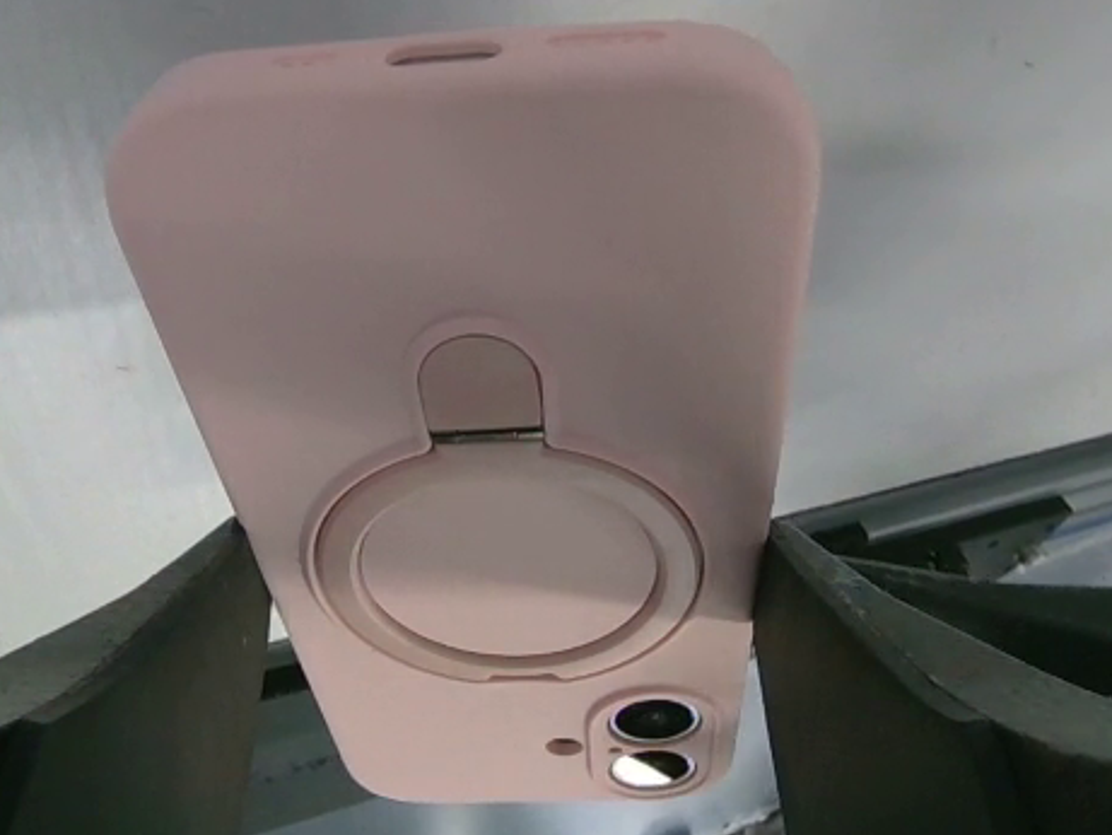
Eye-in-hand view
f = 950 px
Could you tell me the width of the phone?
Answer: Roughly 6.9 centimetres.
